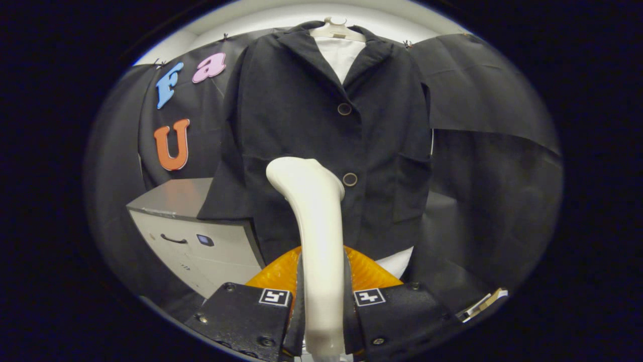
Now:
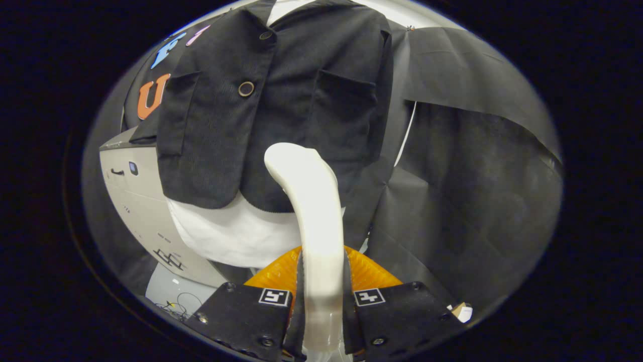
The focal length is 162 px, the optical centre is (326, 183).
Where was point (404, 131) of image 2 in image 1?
hidden
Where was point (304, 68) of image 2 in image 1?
[387, 150]
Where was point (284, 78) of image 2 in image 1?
[376, 162]
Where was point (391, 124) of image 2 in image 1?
hidden
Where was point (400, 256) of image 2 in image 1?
[441, 265]
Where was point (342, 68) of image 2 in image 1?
[410, 144]
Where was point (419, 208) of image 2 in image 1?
[452, 222]
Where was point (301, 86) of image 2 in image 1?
[389, 168]
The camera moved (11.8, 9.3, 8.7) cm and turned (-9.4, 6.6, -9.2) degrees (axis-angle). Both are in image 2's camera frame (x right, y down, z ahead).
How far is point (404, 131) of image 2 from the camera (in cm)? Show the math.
Match in image 1: hidden, so can't triangulate
Estimated depth: about 71.5 cm
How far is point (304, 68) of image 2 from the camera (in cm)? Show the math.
Match in image 1: (387, 150)
Lens distortion: too large to triangulate
Estimated depth: about 16.7 cm
